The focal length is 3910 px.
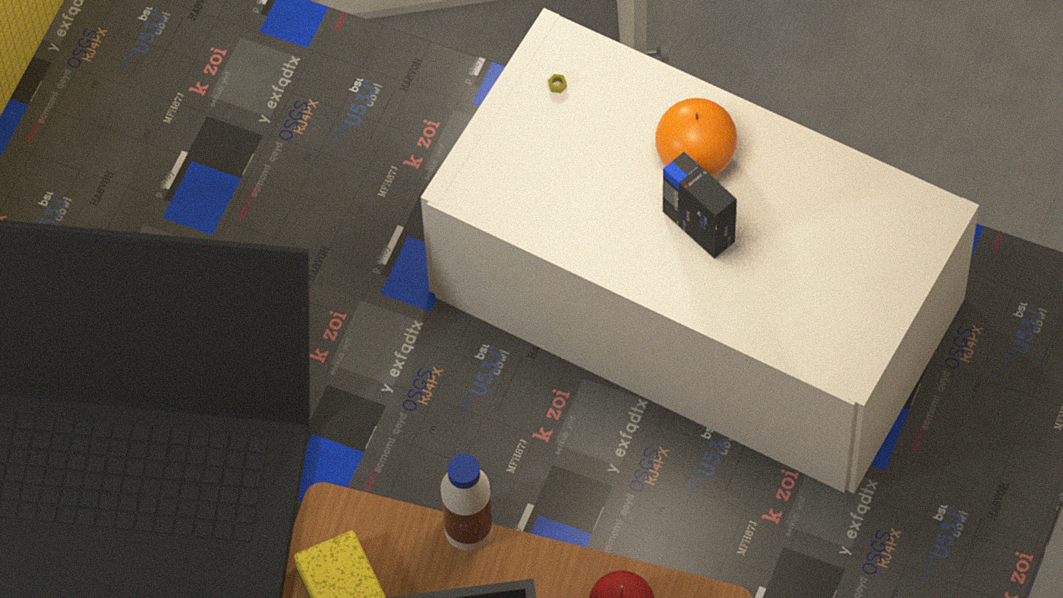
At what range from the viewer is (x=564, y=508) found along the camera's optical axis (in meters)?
3.75

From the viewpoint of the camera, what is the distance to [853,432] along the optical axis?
3.65 metres

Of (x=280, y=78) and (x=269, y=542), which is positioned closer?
(x=269, y=542)

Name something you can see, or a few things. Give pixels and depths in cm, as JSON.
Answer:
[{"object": "bottle", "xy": [466, 504], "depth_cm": 364.8}, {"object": "nut", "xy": [556, 79], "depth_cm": 376.6}]

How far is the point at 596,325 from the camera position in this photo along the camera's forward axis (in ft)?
12.26

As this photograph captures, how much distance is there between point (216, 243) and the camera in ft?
12.04

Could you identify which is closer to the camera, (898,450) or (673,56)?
(898,450)

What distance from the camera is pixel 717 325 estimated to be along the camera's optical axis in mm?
3638

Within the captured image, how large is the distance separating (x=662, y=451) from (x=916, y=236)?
329 millimetres

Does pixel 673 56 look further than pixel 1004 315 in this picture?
Yes

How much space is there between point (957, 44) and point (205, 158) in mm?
1390

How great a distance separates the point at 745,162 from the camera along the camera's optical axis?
3.72 m

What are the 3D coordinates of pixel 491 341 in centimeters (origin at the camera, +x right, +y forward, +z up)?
(-3.9, 384.4, -4.1)

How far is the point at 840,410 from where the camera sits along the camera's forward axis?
11.870ft

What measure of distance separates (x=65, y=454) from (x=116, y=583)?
0.15 metres

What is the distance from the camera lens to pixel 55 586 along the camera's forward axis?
12.174ft

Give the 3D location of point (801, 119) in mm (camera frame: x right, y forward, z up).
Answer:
(343, 4967, 228)

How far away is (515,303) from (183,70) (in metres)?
0.47
